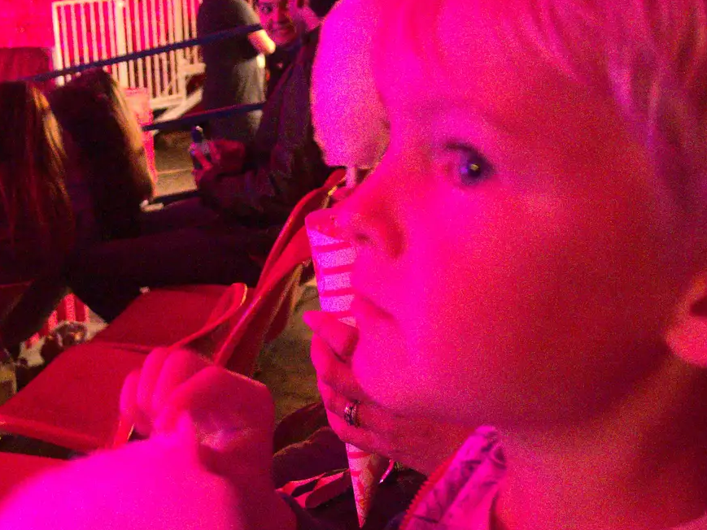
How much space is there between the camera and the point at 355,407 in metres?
0.78

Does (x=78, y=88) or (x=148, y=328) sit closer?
(x=148, y=328)

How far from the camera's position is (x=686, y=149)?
36 cm

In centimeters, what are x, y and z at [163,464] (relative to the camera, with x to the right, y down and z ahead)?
(-12, 13, 52)

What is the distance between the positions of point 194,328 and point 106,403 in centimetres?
59

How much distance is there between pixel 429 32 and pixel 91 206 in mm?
3213

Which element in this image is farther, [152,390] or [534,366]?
[152,390]

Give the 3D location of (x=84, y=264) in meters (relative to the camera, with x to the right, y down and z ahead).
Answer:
(-1.08, 0.00, 3.34)

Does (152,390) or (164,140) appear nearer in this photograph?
(152,390)

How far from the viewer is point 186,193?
14.4ft

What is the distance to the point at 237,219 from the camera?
3332mm

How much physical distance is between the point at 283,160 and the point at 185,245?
562 mm

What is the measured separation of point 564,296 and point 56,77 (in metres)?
6.19

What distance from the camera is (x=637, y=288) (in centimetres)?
39

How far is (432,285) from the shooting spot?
41 centimetres

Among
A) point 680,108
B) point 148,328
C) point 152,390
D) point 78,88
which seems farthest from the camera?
point 78,88

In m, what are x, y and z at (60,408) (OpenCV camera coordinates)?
(-0.74, 0.36, 2.06)

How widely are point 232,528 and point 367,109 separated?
473mm

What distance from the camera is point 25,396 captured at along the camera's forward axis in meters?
2.10

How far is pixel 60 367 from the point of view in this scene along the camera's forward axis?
224 centimetres

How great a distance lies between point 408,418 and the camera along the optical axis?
776 mm

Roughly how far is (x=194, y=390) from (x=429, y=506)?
20cm

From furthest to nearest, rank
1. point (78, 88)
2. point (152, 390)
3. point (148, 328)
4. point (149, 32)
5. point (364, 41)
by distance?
point (149, 32) > point (78, 88) > point (148, 328) > point (364, 41) > point (152, 390)
